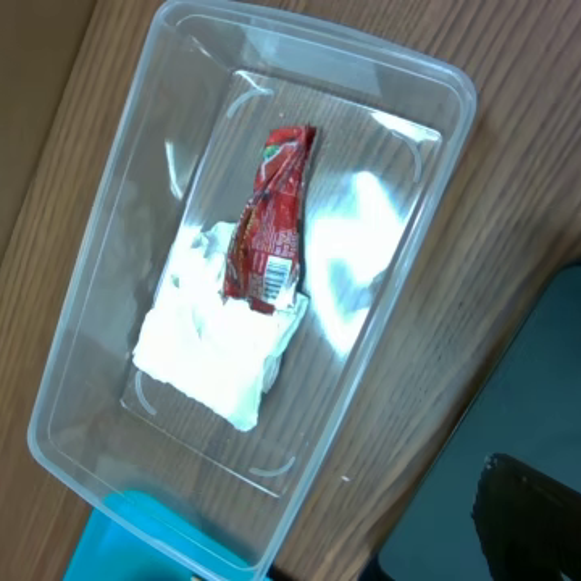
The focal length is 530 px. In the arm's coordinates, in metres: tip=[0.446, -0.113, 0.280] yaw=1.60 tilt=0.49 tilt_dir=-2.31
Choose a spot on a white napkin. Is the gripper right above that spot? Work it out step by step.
White napkin: pixel (212, 344)
Spot straight below the gripper: (376, 303)
Offset right in the image ≈ -0.120 m
Offset up in the image ≈ -0.037 m
Image right, in the arm's axes = (cos(yaw), sin(yaw)) = (cos(1.60), sin(1.60)) = (-0.029, 1.000)
Image up, in the arm's axes = (-sin(yaw), cos(yaw)) = (-1.000, -0.029)
Move = offset right × image right + offset up × image up = -0.120 × (-0.029, 1.000) + (-0.037) × (-1.000, -0.029) = (0.040, -0.119) m
Target = tip + move = (0.446, -0.113) + (0.040, -0.119) = (0.486, -0.232) m
Length of the move = √(0.040² + (-0.119)²) = 0.126 m
Lined up (within 0.02 m)? 0.126 ≥ 0.02, so no
